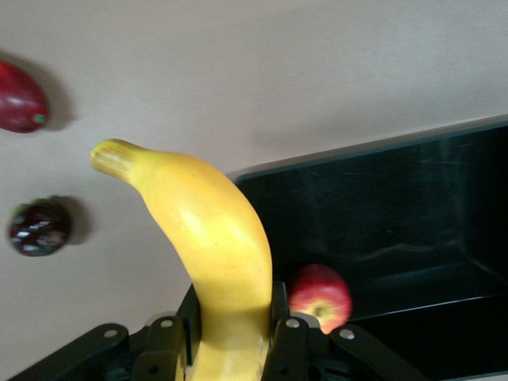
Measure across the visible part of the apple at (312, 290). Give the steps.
Actual size ≈ 7.3 cm
Opposite edges: (292, 277), (350, 315)
Size in the image = sqrt((350 - 292)^2 + (315 - 277)^2) = 69 px
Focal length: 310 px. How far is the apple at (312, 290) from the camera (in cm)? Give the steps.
Depth = focal length * actual size / size in the image = 310 * 7.3 / 69 = 32.8 cm
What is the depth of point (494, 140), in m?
0.340
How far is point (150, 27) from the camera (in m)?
0.320
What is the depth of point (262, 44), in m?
0.323
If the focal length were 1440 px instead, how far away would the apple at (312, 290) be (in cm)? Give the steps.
Depth = focal length * actual size / size in the image = 1440 * 7.3 / 69 = 152.3 cm
